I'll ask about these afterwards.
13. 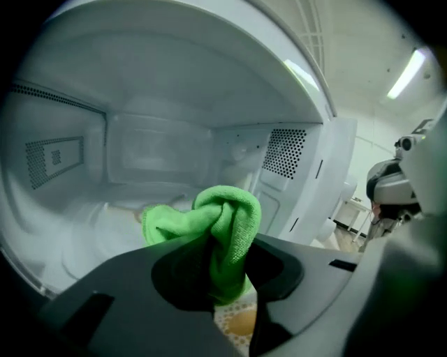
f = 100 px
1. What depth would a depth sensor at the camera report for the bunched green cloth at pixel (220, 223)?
about 8.1 centimeters
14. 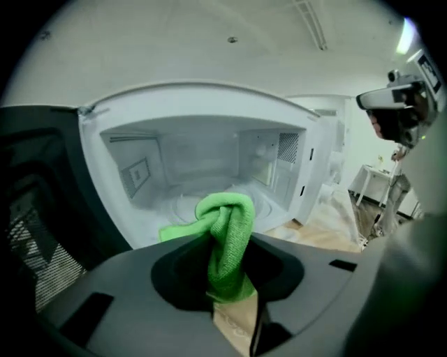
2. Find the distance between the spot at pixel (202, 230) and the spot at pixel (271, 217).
about 17.2 centimeters
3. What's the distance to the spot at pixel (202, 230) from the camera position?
about 9.0 centimeters
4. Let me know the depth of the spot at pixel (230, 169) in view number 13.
about 20.7 centimeters
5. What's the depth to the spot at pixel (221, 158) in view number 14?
about 39.2 centimeters
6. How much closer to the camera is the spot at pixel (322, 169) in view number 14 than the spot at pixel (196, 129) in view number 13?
9.1 centimeters
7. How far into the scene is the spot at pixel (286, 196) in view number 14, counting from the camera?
about 21.3 centimeters
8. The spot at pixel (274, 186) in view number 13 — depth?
about 12.4 centimeters
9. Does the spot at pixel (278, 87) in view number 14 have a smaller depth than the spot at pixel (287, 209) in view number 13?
no
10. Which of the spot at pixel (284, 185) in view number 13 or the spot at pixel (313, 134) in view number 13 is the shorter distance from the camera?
the spot at pixel (313, 134) in view number 13
